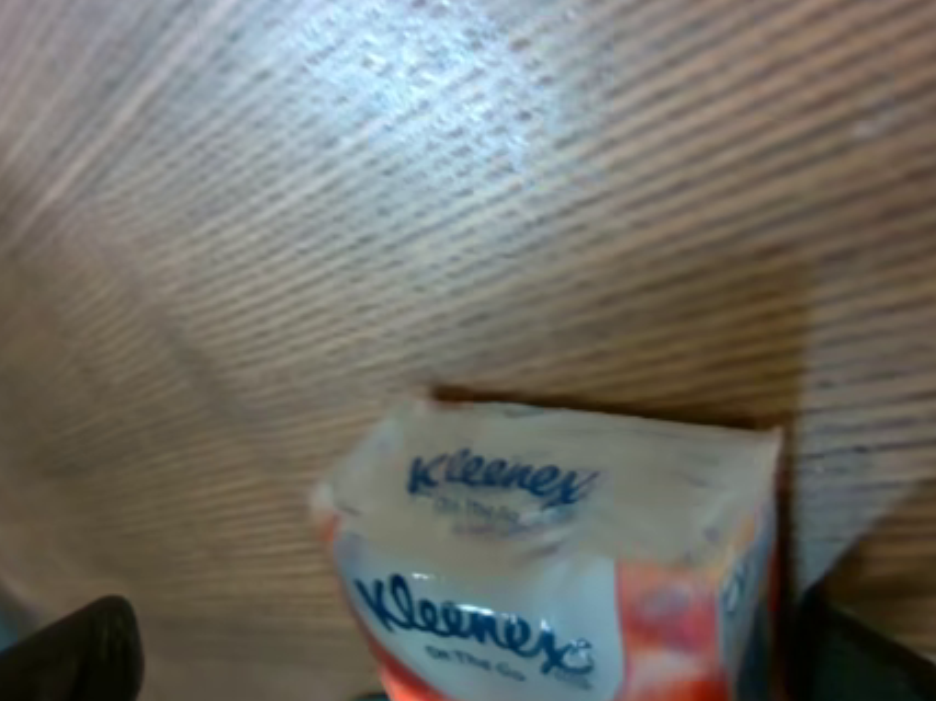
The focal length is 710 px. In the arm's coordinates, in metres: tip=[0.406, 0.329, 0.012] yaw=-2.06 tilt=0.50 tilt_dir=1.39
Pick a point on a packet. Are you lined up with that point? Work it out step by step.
Packet: pixel (549, 537)
Going straight down, the gripper lands at: (465, 633)
Offset right in the picture ≈ 0.011 m
Offset up in the picture ≈ 0.024 m
Picture right, in the arm's axes = (cos(yaw), sin(yaw)) = (cos(-2.06), sin(-2.06)) = (-0.470, -0.883)
Picture up, in the arm's axes = (-sin(yaw), cos(yaw)) = (0.883, -0.470)
Move = offset right · picture right + offset up · picture up = 0.011 · (-0.470, -0.883) + 0.024 · (0.883, -0.470) = (0.016, -0.021) m
Goal = tip + move = (0.406, 0.329) + (0.016, -0.021) = (0.422, 0.308) m
Length of the move = √(0.016² + (-0.021)²) = 0.026 m
Lined up (within 0.02 m)? 0.026 ≥ 0.02, so no
